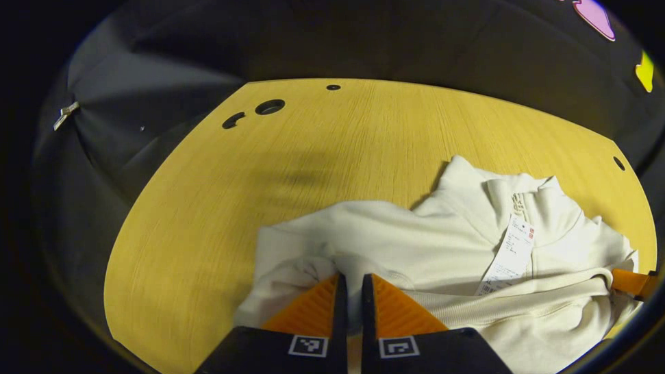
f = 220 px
**Question:** between the paper tag @ column 513, row 255 and the spot at column 346, row 60 which is further from camera
**Answer:** The spot at column 346, row 60

**Question:** Which is closest to the camera between the yellow wooden table @ column 331, row 153 and the cream-white garment @ column 434, row 242?
**Answer:** The cream-white garment

**Question:** Estimate how far from the lens the spot at column 518, row 93 is.
**Answer:** 28.5 centimeters

**Question:** What distance separates the cream-white garment @ column 434, row 242 from the spot at column 346, row 60?
**Answer:** 35.8 centimeters

**Question:** Tell me how far into the scene the spot at column 263, row 42 sits, measured from the camera.
**Answer:** 29.5 centimeters

